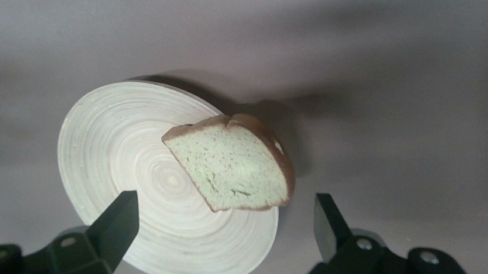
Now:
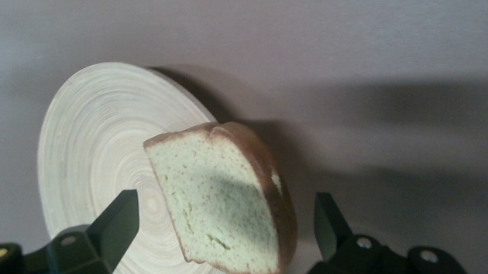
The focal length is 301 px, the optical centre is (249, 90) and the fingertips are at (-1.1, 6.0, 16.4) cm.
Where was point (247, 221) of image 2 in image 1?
[262, 175]
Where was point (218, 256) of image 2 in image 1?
[242, 201]
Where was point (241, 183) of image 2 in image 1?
[255, 153]
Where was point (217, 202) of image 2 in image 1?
[237, 167]
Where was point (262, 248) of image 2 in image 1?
[276, 188]
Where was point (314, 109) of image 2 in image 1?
[288, 89]
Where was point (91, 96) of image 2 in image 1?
[101, 110]
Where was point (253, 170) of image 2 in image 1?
[263, 143]
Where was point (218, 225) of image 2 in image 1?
[240, 182]
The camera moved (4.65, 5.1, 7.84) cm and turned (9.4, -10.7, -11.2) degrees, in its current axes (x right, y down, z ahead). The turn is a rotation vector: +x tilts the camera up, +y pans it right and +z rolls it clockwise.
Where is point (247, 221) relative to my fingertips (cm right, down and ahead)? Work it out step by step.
Match in image 1: (262, 175)
Lens distortion: small
Corrected for the turn = (262, 175) rotated by (-9.4, 10.7, 11.2) degrees = (298, 241)
Parallax in x = 298 - 247 = 51 px
Pixels from centre = 298 - 249 = 49 px
Depth = (focal length * move right - pixels from centre * move ahead) / parallax = (301 * 4.65 - 49 * 7.84) / 51 = (1399.65 - 384.16) / 51 = 1015.49 / 51 = 19.9 cm
Right of the camera = (x - centre x) * depth / focal length = (247 - 249) * 19.9 / 301 = -0.1 cm
Down from the camera = (y - centre y) * depth / focal length = (221 - 90) * 19.9 / 301 = 8.7 cm
Offset = (right, down, depth) - fingertips = (-0.1, 8.7, 19.9) - (-1.1, 6.0, 16.4) = (1.0, 2.7, 3.5) cm
Between the fingers? no
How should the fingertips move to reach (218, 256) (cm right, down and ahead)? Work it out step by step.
Match in image 1: (242, 201)
Lens distortion: small
Corrected for the turn = (242, 201) rotated by (-9.4, 10.7, 11.2) degrees = (271, 264)
Parallax in x = 271 - 218 = 53 px
Pixels from centre = 271 - 249 = 22 px
Depth = (focal length * move right - pixels from centre * move ahead) / parallax = (301 * 4.65 - 22 * 7.84) / 53 = (1399.65 - 172.48) / 53 = 1227.17 / 53 = 23.2 cm
Right of the camera = (x - centre x) * depth / focal length = (218 - 249) * 23.2 / 301 = -2.4 cm
Down from the camera = (y - centre y) * depth / focal length = (256 - 90) * 23.2 / 301 = 12.8 cm
Offset = (right, down, depth) - fingertips = (-2.4, 12.8, 23.2) - (-1.1, 6.0, 16.4) = (-1.3, 6.8, 6.8) cm
Between the fingers? no
